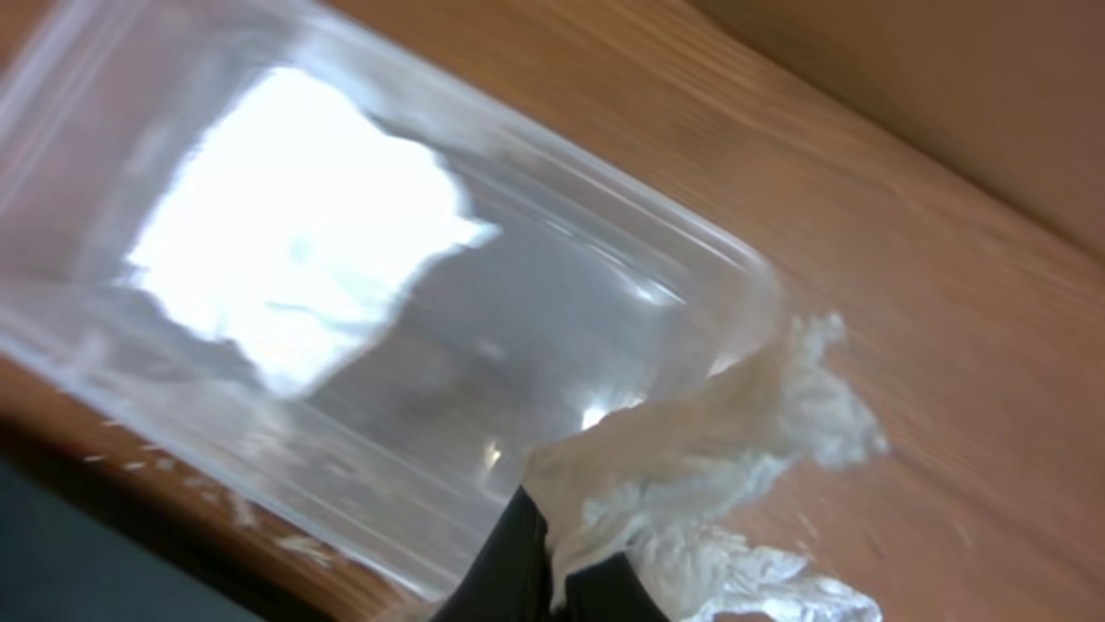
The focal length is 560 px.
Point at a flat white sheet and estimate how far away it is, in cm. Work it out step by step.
Location: (296, 242)
Endpoints: (196, 330), (397, 138)
Apparent size = sqrt((397 - 196)**2 + (330 - 138)**2) = 278 px
Physical size ~ 16.2 cm
Depth = focal length * physical size / apparent size = 560 * 16.2 / 278 = 32.6 cm
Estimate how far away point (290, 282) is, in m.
0.323
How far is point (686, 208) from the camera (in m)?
0.336
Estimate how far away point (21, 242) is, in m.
0.326
